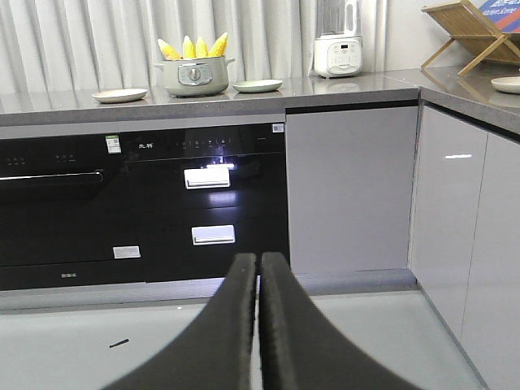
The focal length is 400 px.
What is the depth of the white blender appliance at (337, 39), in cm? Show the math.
True span ≈ 19.8 cm
Edges: (315, 39), (361, 39)
Span in the image = 361 − 315 = 46 px
Distance = focal length × true span ÷ span in the image = 400 × 19.8 ÷ 46 = 172.2 cm
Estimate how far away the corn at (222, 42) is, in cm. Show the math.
True span ≈ 9.2 cm
Edges: (214, 56), (227, 34)
Span in the image = √((227 − 214)² + (56 − 34)²) = 26 px
Distance = focal length × true span ÷ span in the image = 400 × 9.2 ÷ 26 = 141.5 cm
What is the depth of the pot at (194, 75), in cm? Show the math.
True span ≈ 12.6 cm
Edges: (193, 59), (196, 95)
Span in the image = √((196 − 193)² + (95 − 59)²) = 36 px
Distance = focal length × true span ÷ span in the image = 400 × 12.6 ÷ 36 = 140.0 cm
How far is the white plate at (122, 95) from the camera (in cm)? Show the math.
True span ≈ 18.1 cm
Edges: (94, 98), (145, 93)
Span in the image = √((145 − 94)² + (98 − 93)²) = 51 px
Distance = focal length × true span ÷ span in the image = 400 × 18.1 ÷ 51 = 142.0 cm
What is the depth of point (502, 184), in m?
0.93
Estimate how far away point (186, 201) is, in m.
1.52
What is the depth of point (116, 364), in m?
1.38
